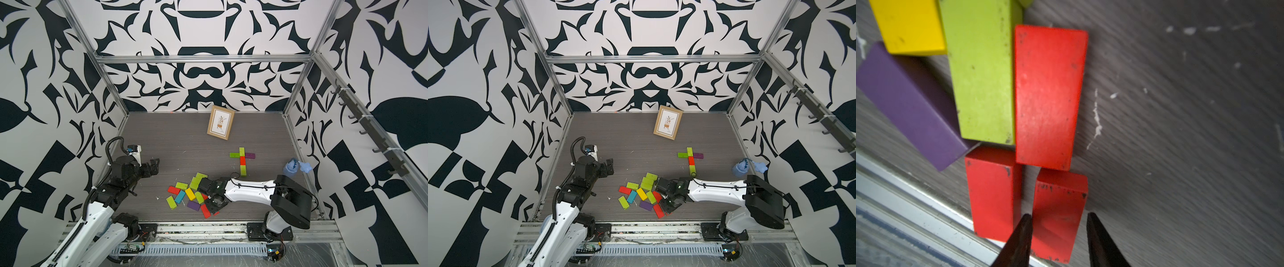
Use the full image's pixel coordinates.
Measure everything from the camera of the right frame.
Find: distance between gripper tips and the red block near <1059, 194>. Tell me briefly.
Measured at the fingertips, my distance to the red block near <1059, 194> is 0.023 m.
